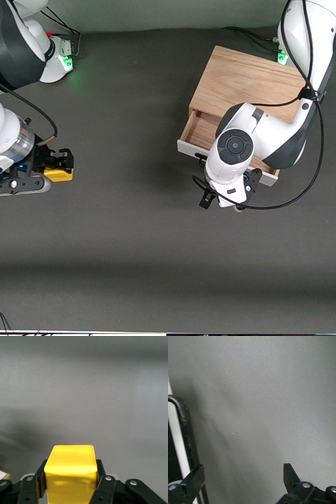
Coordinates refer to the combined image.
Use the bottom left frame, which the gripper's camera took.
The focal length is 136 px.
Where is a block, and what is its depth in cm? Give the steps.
Location: (71, 462)
Edge pixels: (44, 474), (98, 474)
Apparent span = 98 − 44 = 54 px
Real span ≈ 4.9 cm
Depth = focal length × real span / apparent span = 136 × 4.9 / 54 = 12.3 cm
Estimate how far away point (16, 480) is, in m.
0.581
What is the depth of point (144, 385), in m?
0.467
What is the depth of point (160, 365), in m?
0.451
